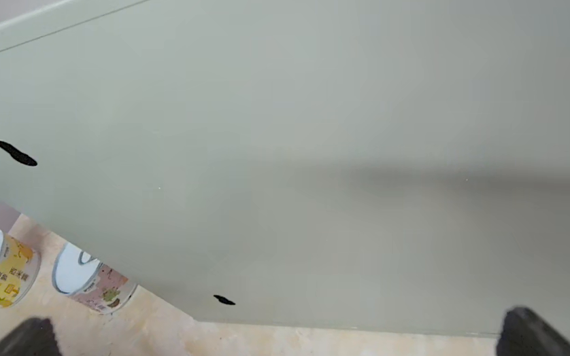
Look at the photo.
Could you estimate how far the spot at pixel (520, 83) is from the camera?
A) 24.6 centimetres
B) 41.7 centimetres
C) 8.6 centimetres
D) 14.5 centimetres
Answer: D) 14.5 centimetres
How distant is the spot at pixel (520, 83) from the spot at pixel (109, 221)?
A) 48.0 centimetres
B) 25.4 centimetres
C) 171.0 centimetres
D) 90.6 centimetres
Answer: B) 25.4 centimetres
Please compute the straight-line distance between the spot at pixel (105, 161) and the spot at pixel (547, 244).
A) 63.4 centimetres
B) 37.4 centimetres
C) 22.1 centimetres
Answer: C) 22.1 centimetres
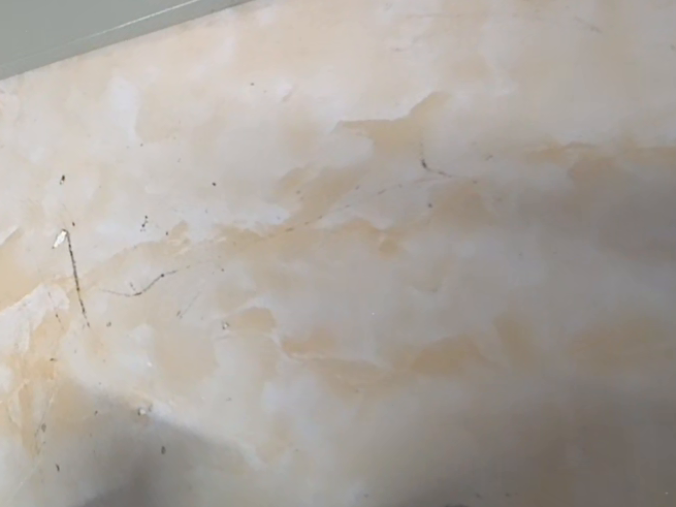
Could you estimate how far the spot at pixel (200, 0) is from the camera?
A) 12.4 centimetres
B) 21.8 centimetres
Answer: B) 21.8 centimetres
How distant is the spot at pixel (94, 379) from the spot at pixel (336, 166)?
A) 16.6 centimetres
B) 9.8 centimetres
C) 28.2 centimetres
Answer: B) 9.8 centimetres
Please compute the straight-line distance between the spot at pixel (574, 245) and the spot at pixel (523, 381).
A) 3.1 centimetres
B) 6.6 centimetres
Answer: A) 3.1 centimetres
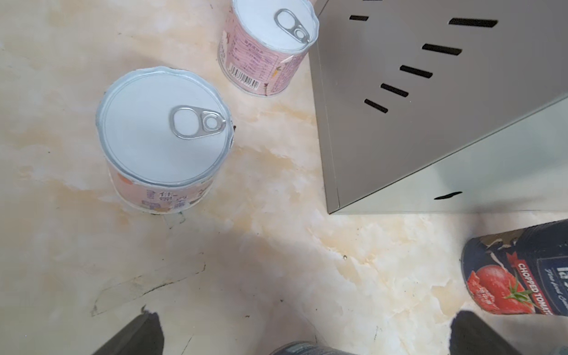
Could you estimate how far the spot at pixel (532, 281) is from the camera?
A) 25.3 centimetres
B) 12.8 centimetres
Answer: A) 25.3 centimetres
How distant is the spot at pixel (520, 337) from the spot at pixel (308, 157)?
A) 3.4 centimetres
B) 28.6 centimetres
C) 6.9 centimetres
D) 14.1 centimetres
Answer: B) 28.6 centimetres
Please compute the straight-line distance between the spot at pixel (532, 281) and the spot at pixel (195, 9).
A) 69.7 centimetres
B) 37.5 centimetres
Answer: B) 37.5 centimetres
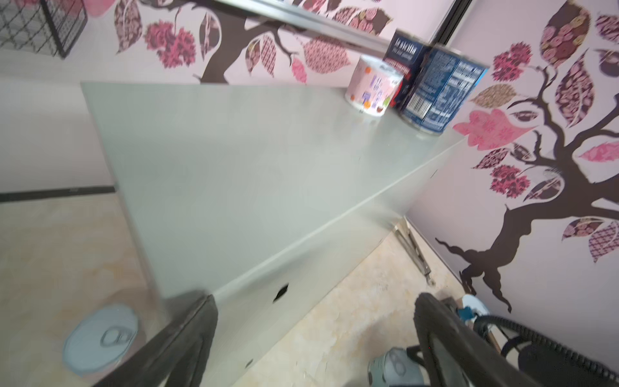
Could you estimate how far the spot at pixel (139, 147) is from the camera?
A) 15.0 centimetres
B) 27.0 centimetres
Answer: A) 15.0 centimetres
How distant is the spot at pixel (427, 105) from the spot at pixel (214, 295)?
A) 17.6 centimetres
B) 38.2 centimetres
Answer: B) 38.2 centimetres
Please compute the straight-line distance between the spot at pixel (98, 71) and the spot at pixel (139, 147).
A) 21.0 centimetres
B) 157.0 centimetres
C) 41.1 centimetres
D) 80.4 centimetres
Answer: C) 41.1 centimetres
